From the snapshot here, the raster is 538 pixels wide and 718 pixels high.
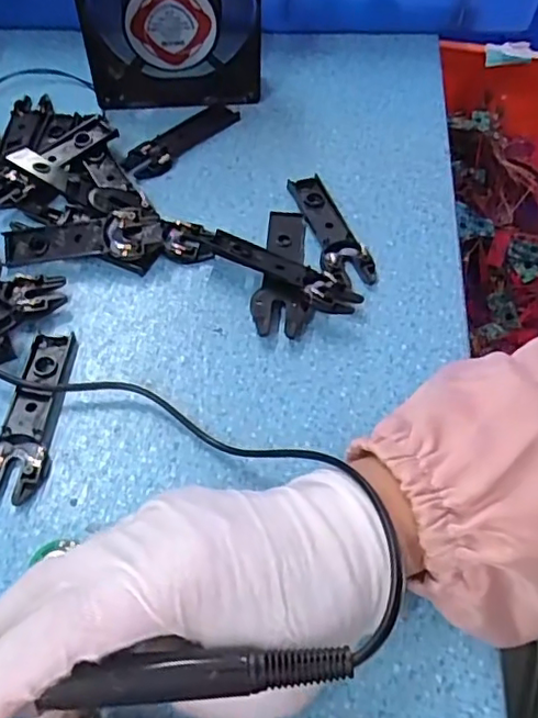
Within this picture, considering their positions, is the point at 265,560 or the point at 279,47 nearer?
the point at 265,560

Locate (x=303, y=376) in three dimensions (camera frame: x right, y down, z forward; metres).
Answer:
(0.017, 0.008, 0.321)

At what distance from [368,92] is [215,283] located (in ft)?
0.713

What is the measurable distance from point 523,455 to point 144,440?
164mm

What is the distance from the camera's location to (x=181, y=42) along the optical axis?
0.410 m

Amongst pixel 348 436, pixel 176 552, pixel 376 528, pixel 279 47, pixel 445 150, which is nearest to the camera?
pixel 176 552

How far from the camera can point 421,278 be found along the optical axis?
359mm

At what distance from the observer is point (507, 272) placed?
0.727 m

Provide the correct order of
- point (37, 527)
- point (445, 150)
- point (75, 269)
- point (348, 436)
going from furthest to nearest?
1. point (445, 150)
2. point (75, 269)
3. point (348, 436)
4. point (37, 527)

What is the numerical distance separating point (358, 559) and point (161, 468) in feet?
0.356

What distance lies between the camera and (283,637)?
0.664 feet

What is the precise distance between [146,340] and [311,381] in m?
0.090

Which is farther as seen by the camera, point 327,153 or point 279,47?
point 279,47

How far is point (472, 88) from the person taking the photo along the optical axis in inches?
34.93

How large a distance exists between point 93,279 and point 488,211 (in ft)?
1.797

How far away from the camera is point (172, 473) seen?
290mm

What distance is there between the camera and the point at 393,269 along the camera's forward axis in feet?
1.191

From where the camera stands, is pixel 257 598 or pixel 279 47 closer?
pixel 257 598

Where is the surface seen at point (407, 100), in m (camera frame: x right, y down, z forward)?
(0.101, -0.189, 0.456)

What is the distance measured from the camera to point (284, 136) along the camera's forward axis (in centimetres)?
43.2

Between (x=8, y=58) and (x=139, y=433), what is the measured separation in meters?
0.363

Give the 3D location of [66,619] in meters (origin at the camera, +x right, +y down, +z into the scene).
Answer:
(-0.058, 0.075, 0.181)

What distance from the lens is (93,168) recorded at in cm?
39.5
